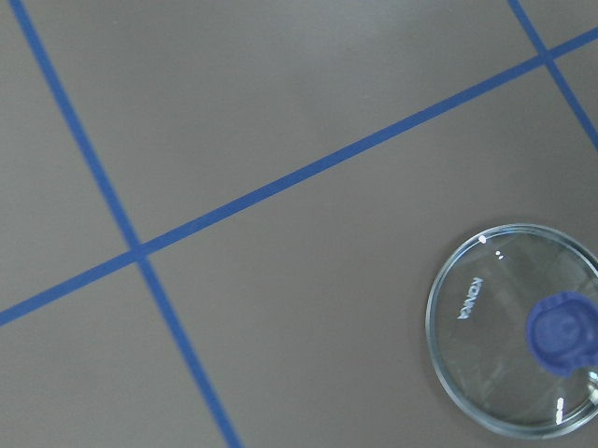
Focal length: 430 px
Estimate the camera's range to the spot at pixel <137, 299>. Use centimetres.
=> about 34.2 centimetres
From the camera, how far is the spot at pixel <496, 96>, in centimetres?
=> about 38.8 centimetres
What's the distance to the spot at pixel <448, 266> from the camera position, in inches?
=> about 14.4 inches
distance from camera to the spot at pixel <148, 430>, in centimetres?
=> about 33.1 centimetres
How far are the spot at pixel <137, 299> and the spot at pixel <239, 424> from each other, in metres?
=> about 0.126 metres
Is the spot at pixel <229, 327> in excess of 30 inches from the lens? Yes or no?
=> no
